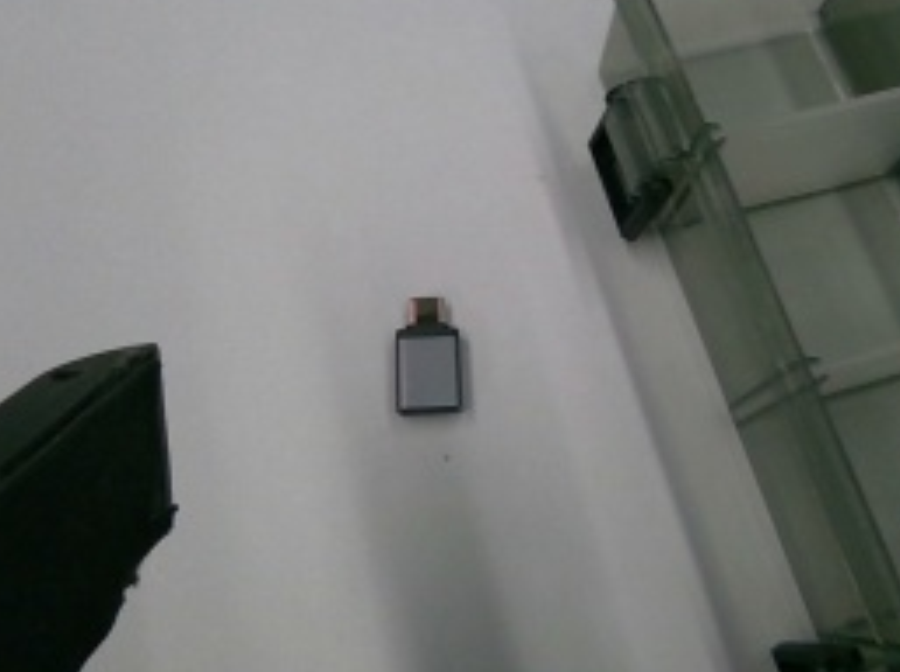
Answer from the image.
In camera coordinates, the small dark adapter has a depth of 17 cm.
